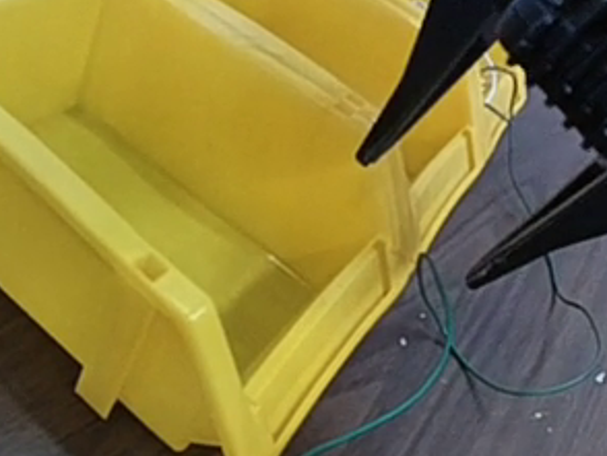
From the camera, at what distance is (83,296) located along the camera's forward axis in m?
0.20

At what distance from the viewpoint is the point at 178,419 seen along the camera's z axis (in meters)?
0.21

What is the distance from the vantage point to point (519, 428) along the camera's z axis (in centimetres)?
29.2

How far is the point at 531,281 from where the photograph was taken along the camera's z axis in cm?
37.2

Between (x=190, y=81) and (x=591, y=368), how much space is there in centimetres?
24.8

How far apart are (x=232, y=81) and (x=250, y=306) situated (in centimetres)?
8.9

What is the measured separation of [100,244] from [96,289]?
3.1 centimetres

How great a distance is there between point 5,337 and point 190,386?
0.248 feet

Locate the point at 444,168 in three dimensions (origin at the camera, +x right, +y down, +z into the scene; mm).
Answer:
(67, -28, 324)

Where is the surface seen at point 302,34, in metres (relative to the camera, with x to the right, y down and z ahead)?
(0.001, -0.108, 0.377)

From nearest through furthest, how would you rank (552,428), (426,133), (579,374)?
(552,428) → (579,374) → (426,133)

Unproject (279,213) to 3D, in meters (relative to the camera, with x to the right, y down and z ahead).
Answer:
(-0.010, -0.006, 0.286)

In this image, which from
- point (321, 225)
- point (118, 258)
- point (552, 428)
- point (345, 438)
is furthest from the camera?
point (552, 428)

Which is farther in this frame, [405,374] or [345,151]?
[405,374]

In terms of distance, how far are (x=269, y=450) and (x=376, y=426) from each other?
0.07 meters

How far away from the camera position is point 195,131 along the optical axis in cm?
28.7

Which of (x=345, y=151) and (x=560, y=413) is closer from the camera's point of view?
(x=345, y=151)

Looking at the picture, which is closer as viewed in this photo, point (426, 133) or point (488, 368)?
point (488, 368)

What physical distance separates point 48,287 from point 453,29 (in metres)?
0.15

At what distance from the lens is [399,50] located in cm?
35.5

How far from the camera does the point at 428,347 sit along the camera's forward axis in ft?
1.00

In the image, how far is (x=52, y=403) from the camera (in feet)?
0.70

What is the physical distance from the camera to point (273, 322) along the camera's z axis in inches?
10.78
